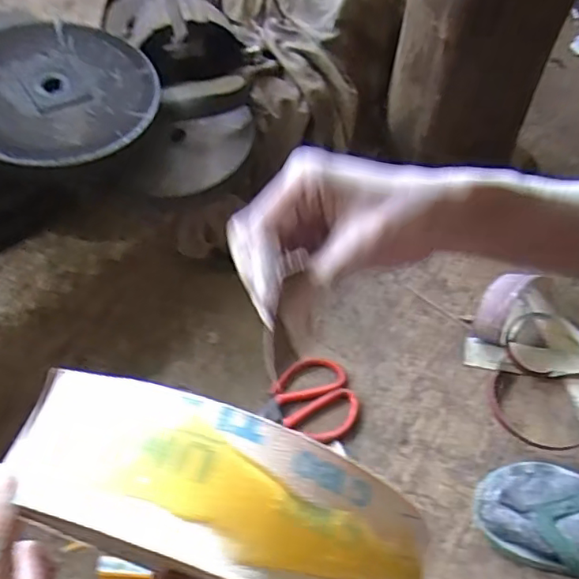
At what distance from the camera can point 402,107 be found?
2.655 feet

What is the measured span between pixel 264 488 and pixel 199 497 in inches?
0.68

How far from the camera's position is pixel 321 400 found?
647 mm

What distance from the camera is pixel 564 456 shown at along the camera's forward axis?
0.618 meters

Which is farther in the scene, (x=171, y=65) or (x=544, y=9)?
(x=171, y=65)

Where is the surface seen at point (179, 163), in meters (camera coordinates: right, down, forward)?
(-0.132, -0.153, 0.691)

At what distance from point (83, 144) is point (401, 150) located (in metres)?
0.451

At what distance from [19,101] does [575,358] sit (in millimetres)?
717

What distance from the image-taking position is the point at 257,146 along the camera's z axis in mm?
717

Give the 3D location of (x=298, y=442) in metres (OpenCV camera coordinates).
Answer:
(0.003, 0.045, 0.161)

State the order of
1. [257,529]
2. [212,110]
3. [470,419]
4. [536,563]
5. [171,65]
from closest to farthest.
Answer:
[257,529] → [536,563] → [470,419] → [212,110] → [171,65]

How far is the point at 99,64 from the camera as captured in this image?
685 mm

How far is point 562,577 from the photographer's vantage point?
0.543 m

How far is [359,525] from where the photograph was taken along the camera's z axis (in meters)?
0.161

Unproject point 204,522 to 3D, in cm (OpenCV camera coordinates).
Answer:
(-2.2, 6.1, 14.5)

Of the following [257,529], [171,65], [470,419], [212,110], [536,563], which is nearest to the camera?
[257,529]

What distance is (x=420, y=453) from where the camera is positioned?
0.617 meters

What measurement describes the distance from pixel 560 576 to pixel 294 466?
53.1 cm

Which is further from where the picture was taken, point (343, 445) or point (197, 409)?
point (343, 445)

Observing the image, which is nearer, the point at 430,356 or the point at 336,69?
the point at 430,356

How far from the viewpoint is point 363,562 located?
15.9 cm

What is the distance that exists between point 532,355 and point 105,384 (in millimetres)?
615

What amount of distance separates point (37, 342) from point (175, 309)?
0.519 feet
